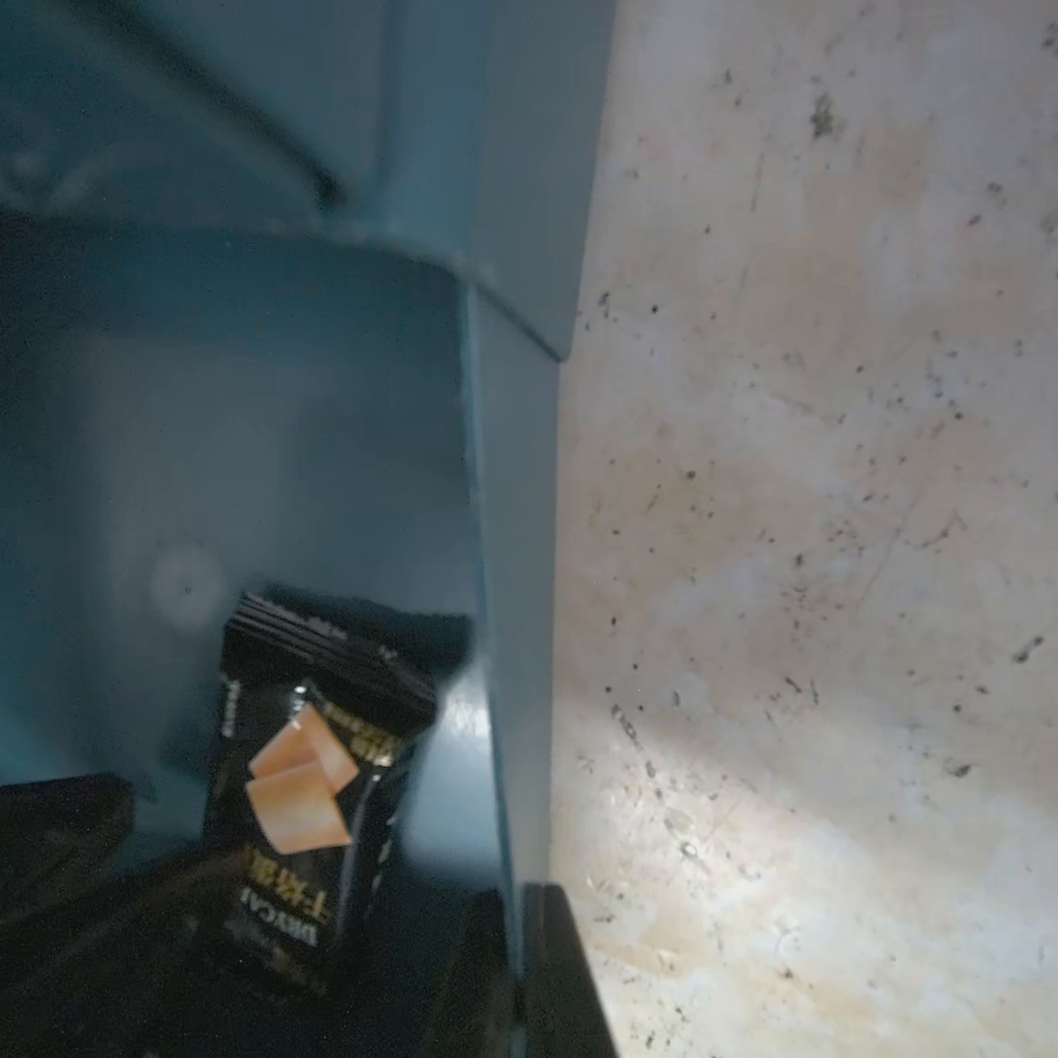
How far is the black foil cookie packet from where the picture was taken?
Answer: Maybe 12.9 cm.
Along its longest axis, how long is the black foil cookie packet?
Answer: It measures roughly 8.0 cm.
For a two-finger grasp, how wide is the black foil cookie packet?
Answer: About 4.3 cm across.
